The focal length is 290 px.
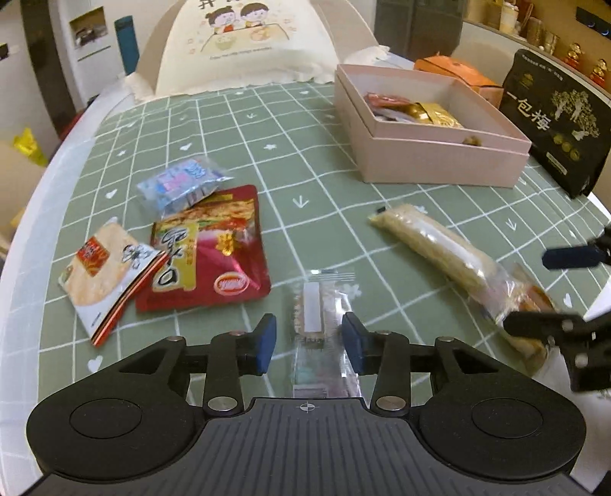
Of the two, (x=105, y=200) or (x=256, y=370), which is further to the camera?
(x=105, y=200)

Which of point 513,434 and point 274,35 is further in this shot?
point 274,35

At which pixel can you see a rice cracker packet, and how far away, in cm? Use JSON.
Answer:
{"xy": [103, 267], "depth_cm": 17.9}

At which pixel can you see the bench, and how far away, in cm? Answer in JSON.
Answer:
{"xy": [325, 214], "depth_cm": 23.7}

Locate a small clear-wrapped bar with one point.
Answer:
(315,309)

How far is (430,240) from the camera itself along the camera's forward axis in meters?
0.195

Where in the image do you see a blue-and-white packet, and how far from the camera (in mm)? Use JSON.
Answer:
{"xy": [183, 183], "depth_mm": 239}

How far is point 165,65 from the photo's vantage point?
0.411 m

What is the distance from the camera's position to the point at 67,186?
280mm

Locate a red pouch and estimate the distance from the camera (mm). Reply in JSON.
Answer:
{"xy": [208, 248], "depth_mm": 191}

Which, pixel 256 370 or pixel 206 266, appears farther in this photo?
pixel 206 266

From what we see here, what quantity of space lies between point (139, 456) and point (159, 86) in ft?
1.914

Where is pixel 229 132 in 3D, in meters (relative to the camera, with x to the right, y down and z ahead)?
(-0.097, -0.150, 0.329)

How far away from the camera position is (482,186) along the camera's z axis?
0.886 feet

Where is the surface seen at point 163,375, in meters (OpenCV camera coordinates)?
(-0.040, 0.034, 0.067)

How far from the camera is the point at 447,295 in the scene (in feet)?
0.615

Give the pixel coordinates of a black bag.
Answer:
(554, 118)

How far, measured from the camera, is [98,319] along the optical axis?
156 mm

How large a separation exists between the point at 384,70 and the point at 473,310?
0.336 meters

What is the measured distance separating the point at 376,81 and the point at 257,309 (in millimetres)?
349

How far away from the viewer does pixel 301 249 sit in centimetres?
21.4

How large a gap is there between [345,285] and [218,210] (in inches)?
4.78

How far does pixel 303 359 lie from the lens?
0.144 metres
